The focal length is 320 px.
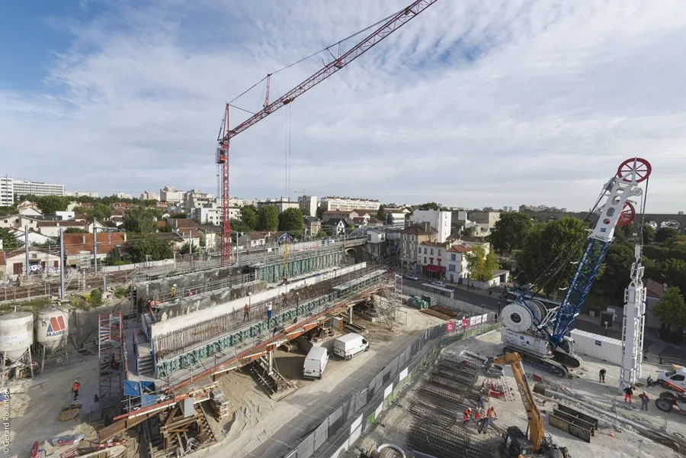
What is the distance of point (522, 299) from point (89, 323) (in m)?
27.9

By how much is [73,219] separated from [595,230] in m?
81.0

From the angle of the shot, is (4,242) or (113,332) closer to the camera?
(113,332)

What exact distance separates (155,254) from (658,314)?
4504cm

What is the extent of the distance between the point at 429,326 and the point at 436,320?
1.62 m

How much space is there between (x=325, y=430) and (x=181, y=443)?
5469 mm

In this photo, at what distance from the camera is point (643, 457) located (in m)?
11.0

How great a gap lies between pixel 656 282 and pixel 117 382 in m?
40.2

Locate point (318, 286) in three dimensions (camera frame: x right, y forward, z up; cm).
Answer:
(-179, 2294, -415)

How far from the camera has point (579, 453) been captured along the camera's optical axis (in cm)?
1119

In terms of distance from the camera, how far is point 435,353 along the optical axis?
18.0 m

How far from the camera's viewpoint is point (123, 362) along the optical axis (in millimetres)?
13711

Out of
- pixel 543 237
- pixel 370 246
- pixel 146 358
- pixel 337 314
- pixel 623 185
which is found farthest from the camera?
pixel 370 246

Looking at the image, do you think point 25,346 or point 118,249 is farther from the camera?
point 118,249

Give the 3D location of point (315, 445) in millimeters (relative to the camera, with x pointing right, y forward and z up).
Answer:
(-923, 10547, -7171)

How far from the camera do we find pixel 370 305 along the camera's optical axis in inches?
1043

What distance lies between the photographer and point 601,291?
29.7 meters

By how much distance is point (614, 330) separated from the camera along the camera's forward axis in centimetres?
2291

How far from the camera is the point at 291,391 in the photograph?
15453 millimetres

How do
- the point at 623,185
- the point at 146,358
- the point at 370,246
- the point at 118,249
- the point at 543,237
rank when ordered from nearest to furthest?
the point at 146,358
the point at 623,185
the point at 543,237
the point at 118,249
the point at 370,246

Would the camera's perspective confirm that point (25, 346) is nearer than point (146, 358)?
No

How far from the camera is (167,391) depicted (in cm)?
1172

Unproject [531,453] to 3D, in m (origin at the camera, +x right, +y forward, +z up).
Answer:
(6.14, 10.35, -7.29)
